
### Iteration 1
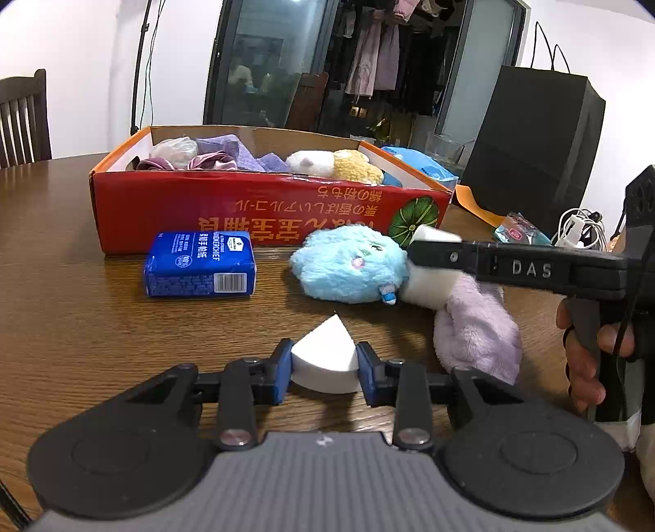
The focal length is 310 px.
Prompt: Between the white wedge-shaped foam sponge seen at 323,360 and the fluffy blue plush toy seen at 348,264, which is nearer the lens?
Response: the white wedge-shaped foam sponge


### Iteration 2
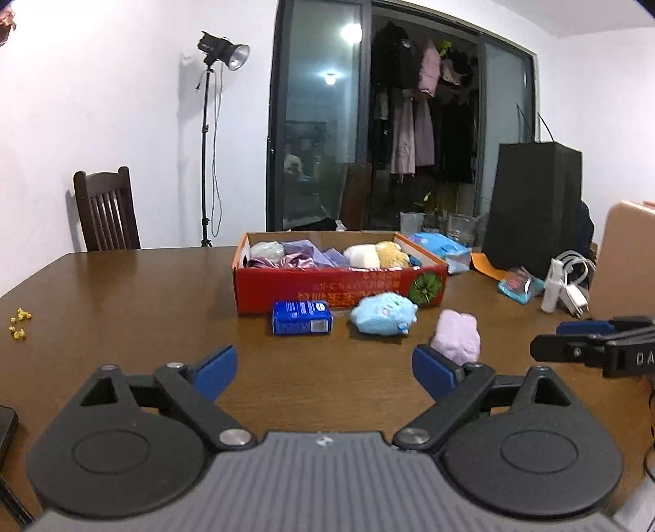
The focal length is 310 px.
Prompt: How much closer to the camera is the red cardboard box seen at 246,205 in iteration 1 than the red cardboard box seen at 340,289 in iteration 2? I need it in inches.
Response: 8.0 inches

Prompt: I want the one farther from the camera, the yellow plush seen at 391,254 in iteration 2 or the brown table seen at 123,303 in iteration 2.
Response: the yellow plush

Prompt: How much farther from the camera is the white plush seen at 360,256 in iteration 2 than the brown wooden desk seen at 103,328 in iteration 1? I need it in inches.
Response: 15.2 inches

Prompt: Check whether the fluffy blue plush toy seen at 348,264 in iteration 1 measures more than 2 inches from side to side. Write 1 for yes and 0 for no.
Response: 1

